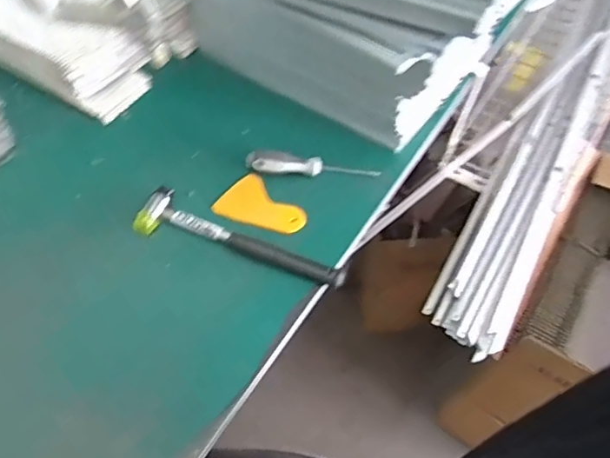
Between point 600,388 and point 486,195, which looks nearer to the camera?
point 600,388

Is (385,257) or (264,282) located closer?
(264,282)

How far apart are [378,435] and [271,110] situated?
856 millimetres

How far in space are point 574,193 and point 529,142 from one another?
0.194 m

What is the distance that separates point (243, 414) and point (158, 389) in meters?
0.648

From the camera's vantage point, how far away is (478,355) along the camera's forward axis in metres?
0.781

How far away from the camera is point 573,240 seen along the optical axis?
1154 millimetres

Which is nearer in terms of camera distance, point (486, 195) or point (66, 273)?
point (66, 273)

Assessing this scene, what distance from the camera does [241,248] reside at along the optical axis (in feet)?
2.034

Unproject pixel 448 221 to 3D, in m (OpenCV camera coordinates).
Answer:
(0.316, -0.016, 1.297)

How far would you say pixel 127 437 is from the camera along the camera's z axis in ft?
2.276

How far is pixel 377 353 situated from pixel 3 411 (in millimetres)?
838

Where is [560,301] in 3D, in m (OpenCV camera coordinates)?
(0.461, 0.133, 1.081)

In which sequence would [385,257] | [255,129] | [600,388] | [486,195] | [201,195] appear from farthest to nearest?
[385,257]
[486,195]
[255,129]
[201,195]
[600,388]

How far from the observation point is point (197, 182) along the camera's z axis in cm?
70.4

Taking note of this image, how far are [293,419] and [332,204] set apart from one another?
0.797 m

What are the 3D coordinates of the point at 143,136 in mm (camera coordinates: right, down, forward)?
(-221, -126, 738)

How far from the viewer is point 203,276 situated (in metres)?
0.720

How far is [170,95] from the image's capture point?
77.1cm

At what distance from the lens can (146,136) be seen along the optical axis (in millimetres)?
739

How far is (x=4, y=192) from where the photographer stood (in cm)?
67.0

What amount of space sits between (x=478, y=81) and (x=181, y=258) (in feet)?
1.689

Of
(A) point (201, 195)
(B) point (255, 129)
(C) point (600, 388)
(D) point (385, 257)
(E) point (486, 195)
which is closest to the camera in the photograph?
(C) point (600, 388)
